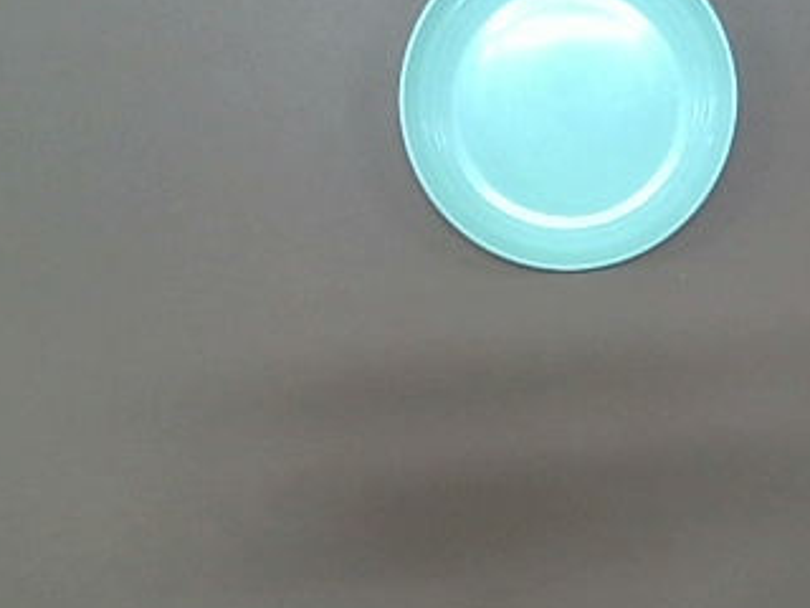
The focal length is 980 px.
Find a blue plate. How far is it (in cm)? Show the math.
Pixel: (568, 64)
Edge pixels: (401, 98), (735, 98)
Size in the image = 735 - 401 = 334 px
True size ≈ 19.6 cm
Depth = focal length × true size / size in the image = 980 × 19.6 / 334 = 57.5 cm
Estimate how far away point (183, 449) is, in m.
0.632
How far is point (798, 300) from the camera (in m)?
0.622
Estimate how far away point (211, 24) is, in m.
0.587
